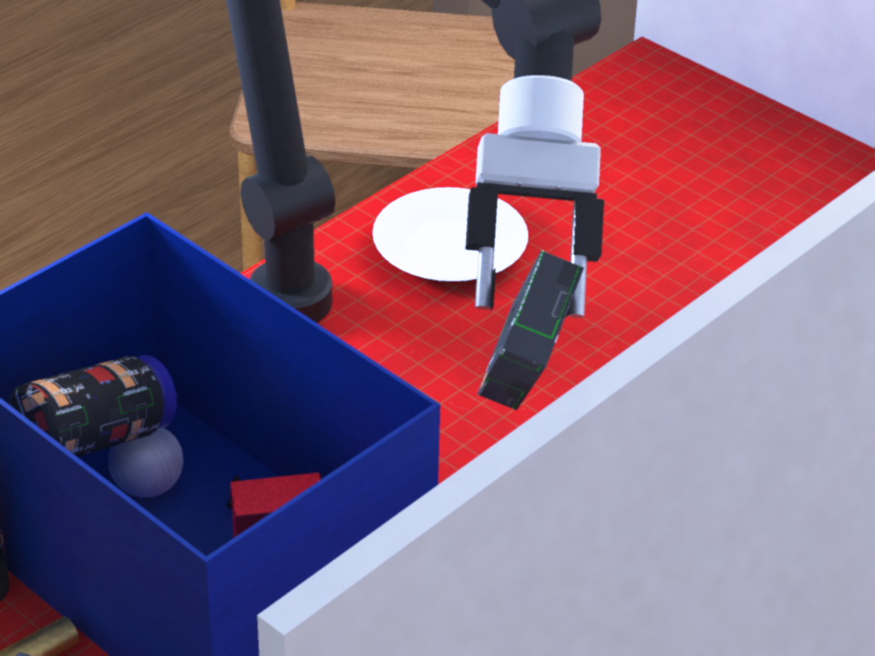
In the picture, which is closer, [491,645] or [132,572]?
[491,645]

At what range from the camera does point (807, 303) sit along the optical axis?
4.531 feet

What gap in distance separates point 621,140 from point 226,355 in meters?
0.685

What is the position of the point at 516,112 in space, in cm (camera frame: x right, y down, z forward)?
(6.8, -18.6, 181.5)

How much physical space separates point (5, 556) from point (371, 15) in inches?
70.50

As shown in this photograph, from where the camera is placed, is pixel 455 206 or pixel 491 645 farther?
pixel 455 206

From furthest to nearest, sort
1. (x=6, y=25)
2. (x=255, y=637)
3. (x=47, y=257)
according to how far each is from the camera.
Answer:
(x=6, y=25) > (x=47, y=257) > (x=255, y=637)

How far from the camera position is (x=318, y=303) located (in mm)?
2171

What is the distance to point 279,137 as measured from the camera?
2.067m

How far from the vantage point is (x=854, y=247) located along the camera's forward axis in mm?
1396

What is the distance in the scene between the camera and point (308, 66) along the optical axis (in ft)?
11.026

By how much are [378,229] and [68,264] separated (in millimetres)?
464

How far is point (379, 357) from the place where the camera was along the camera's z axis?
2150mm

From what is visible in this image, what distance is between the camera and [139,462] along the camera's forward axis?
193.5 centimetres

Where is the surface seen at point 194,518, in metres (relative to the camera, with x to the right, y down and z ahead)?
(-0.226, 0.178, 1.960)

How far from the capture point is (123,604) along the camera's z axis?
1.762 metres

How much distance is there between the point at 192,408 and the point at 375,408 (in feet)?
0.983
